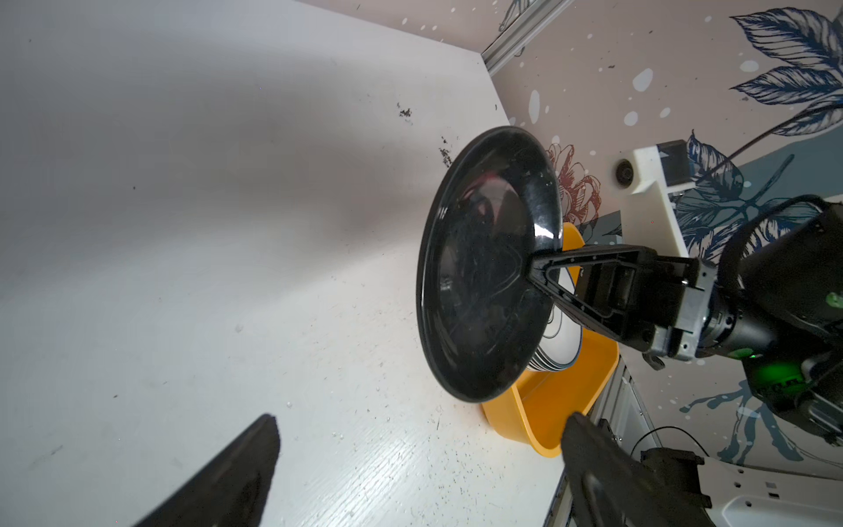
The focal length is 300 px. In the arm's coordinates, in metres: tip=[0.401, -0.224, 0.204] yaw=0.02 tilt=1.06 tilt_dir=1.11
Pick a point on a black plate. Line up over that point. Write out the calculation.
Black plate: at (470, 308)
Where the gripper would land: (261, 413)
Error right in the image ≈ 0.067 m
Error up in the image ≈ 0.055 m
Image right, in the arm's axes = (cos(yaw), sin(yaw)) = (cos(0.02), sin(0.02)) = (1.000, 0.020)
Image up, in the arm's axes = (-sin(yaw), cos(yaw)) = (-0.020, 1.000)
Move = error right × image right + error up × image up = 0.067 × (1.000, 0.020) + 0.055 × (-0.020, 1.000) = (0.066, 0.056) m
Target = tip + move = (0.401, -0.224) + (0.066, 0.056) = (0.467, -0.168) m
Distance to move = √(0.066² + 0.056²) = 0.087 m
Lined up already (within 0.02 m)? 0.087 ≥ 0.02, so no
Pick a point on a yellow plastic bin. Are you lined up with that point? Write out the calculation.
Yellow plastic bin: at (513, 414)
Where the gripper would land: (261, 413)
Error right in the image ≈ 0.240 m
Error up in the image ≈ -0.007 m
Image right, in the arm's axes = (cos(yaw), sin(yaw)) = (cos(0.02), sin(0.02)) = (1.000, 0.020)
Image up, in the arm's axes = (-sin(yaw), cos(yaw)) = (-0.020, 1.000)
Move = error right × image right + error up × image up = 0.240 × (1.000, 0.020) + (-0.007) × (-0.020, 1.000) = (0.240, -0.002) m
Target = tip + move = (0.401, -0.224) + (0.240, -0.002) = (0.641, -0.226) m
Distance to move = √(0.240² + (-0.002)²) = 0.240 m
Lined up (within 0.02 m)? 0.240 ≥ 0.02, so no
